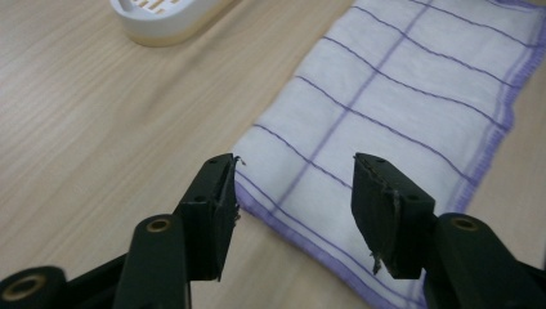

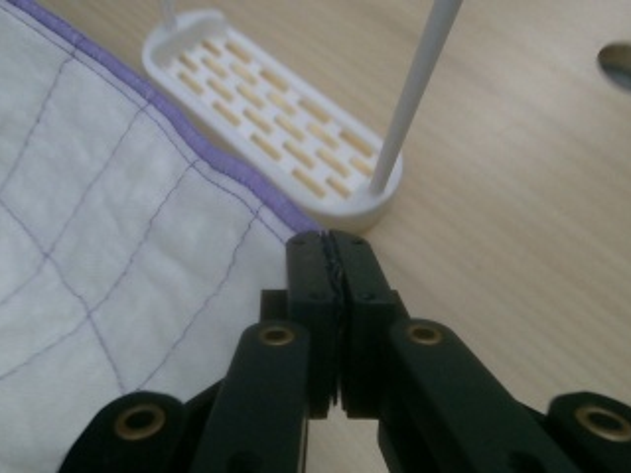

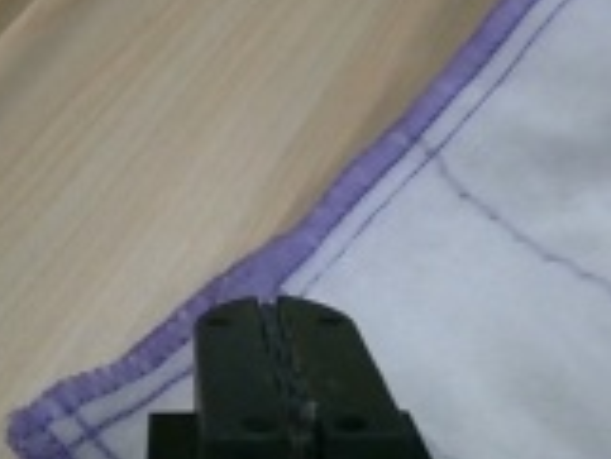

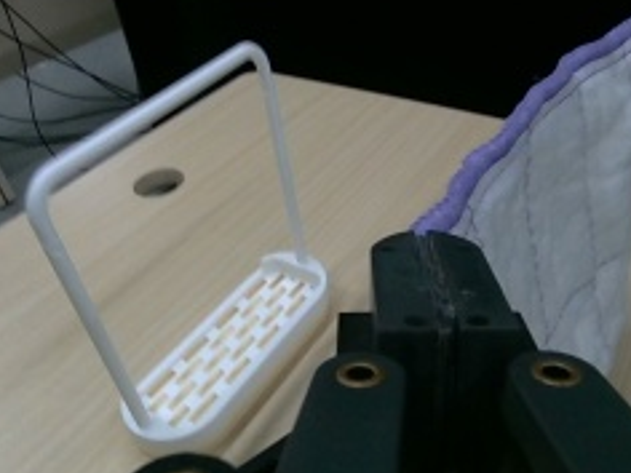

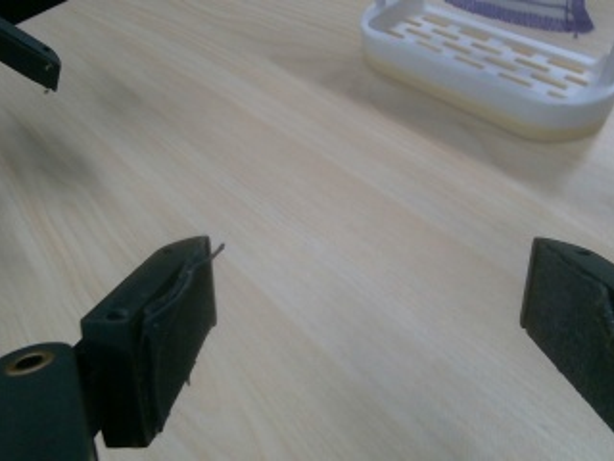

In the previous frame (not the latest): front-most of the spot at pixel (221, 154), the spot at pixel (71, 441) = the spot at pixel (71, 441)
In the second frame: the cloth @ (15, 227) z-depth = 20.7 cm
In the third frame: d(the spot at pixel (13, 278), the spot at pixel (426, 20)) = 11.6 cm
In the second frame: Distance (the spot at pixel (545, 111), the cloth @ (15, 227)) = 30.8 cm
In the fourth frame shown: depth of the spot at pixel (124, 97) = 216.3 cm
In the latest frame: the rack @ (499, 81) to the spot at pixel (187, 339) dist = 21.4 cm
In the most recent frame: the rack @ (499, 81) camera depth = 22.0 cm
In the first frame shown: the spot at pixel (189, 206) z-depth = 7.1 cm
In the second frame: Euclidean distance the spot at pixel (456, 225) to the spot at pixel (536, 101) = 10.9 cm
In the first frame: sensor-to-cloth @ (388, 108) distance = 19.6 cm
